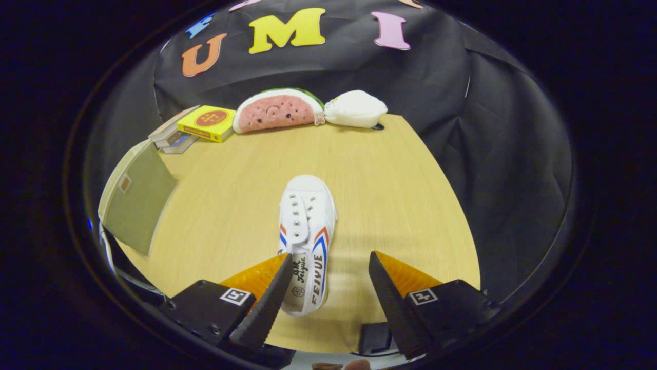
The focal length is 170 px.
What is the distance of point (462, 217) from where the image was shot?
0.846ft

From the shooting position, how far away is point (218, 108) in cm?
47.9

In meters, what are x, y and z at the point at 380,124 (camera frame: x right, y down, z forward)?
(0.158, -0.251, 0.507)

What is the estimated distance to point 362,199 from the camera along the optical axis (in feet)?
0.956

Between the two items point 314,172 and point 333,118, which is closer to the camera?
point 314,172

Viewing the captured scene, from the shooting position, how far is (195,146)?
445 mm

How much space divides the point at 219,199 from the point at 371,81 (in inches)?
29.67

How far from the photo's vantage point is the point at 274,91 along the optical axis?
1.292 ft

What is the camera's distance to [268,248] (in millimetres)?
219

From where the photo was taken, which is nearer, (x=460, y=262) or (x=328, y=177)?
(x=460, y=262)

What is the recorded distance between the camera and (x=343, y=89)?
0.600 metres

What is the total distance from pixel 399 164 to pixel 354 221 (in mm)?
199

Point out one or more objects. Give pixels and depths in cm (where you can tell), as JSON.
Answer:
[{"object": "watermelon-slice plush", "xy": [277, 110], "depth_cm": 41.7}, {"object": "white plush", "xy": [354, 108], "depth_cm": 41.6}, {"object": "white canvas shoe", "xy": [306, 242], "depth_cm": 19.2}, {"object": "yellow box", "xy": [207, 123], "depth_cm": 41.9}, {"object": "storage box", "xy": [138, 205]}]

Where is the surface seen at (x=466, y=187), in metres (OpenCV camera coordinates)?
(0.650, -0.008, 0.610)

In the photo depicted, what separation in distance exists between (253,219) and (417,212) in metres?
0.292

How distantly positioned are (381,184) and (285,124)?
0.359m

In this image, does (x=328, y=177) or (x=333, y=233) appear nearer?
(x=333, y=233)

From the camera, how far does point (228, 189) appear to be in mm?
311
